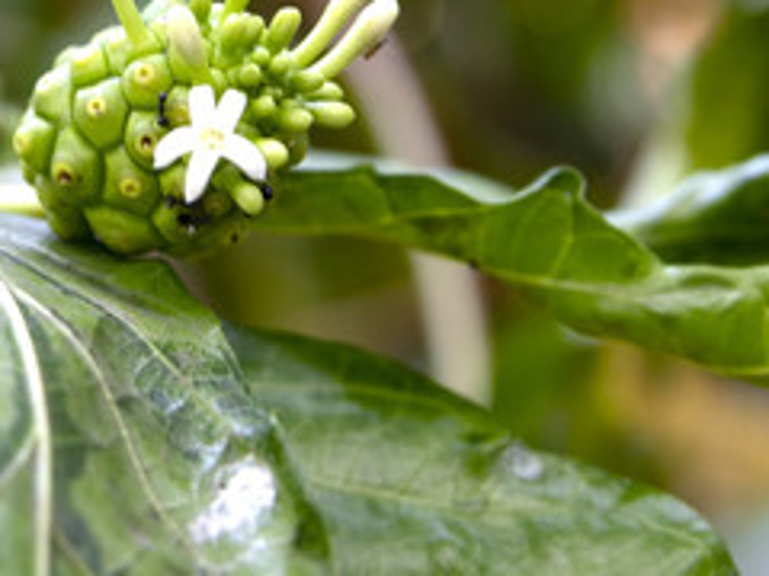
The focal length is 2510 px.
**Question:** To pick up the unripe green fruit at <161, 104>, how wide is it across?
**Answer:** I'd estimate 3.2 cm.

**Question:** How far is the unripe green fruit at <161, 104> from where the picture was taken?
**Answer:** Roughly 27.8 cm.

